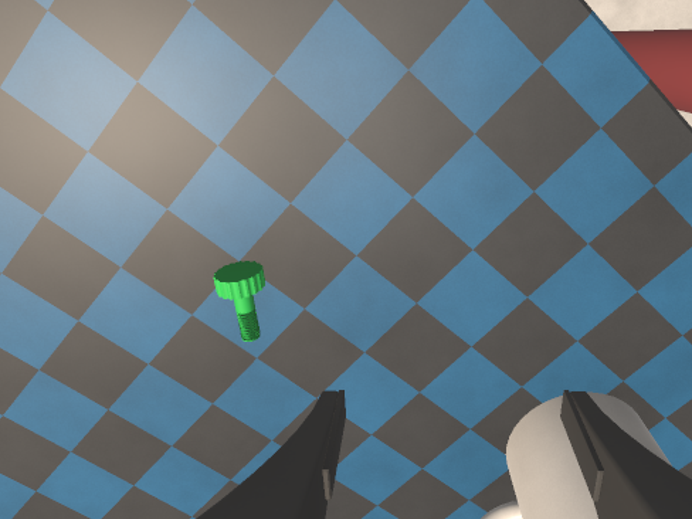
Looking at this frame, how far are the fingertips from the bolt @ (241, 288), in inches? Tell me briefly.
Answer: Distance from the fingertips to the bolt @ (241, 288): 3.9 in.
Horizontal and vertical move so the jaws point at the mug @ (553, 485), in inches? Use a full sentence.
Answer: Pointing the fingers straight at the mug @ (553, 485) calls for a shift of 1.9 in right and 3.3 in down.
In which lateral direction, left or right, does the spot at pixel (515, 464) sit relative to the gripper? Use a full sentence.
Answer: The spot at pixel (515, 464) is positioned to the gripper's right.
